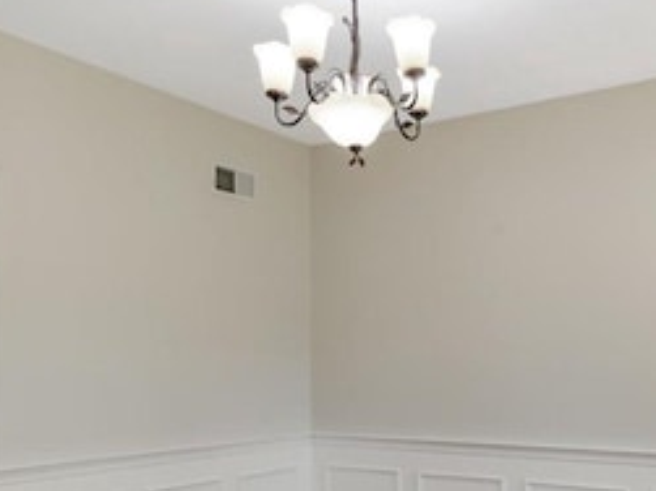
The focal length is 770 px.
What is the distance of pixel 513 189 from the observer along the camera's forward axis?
168 inches

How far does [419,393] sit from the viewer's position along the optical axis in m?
4.54

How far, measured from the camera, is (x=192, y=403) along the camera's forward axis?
4430 mm

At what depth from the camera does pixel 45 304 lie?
3.86 m

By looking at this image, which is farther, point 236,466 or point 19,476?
point 236,466

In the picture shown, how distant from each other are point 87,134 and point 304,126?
135 cm

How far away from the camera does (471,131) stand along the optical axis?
450 cm

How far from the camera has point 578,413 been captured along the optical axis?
152 inches

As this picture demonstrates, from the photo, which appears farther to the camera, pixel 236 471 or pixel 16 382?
pixel 236 471

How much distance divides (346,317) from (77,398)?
5.53 ft

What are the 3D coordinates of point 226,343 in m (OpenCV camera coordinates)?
(-0.56, 0.59, 4.63)

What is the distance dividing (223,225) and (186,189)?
301 millimetres

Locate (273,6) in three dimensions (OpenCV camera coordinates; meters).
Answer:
(-0.19, -0.94, 3.36)

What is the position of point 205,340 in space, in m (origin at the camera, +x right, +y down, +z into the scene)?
(-0.66, 0.56, 4.53)

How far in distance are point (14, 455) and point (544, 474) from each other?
8.41ft

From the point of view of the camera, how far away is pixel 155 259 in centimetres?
433

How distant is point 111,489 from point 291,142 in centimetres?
238

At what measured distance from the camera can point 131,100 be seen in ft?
14.2

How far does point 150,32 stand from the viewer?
3727 mm

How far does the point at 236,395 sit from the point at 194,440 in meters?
0.37
